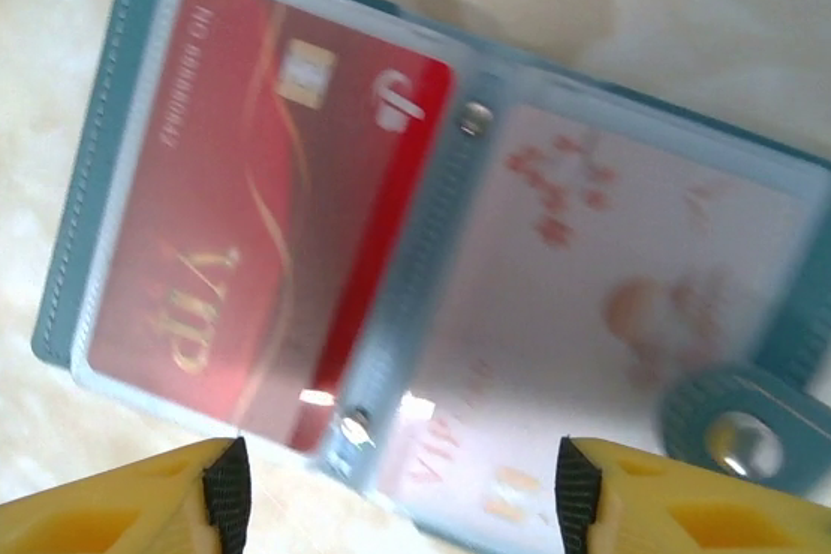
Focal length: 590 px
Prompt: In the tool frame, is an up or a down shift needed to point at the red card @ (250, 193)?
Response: up

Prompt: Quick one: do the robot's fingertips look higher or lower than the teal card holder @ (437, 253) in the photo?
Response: lower

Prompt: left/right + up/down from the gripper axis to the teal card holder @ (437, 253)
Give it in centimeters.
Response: right by 0.7 cm, then up by 2.1 cm

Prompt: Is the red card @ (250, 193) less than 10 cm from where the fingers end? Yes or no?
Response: yes

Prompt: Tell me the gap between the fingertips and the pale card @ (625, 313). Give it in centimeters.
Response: approximately 5.1 cm

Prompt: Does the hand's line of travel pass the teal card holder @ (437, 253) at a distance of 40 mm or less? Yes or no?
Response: yes

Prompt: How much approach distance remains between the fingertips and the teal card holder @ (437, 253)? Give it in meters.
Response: approximately 0.033 m

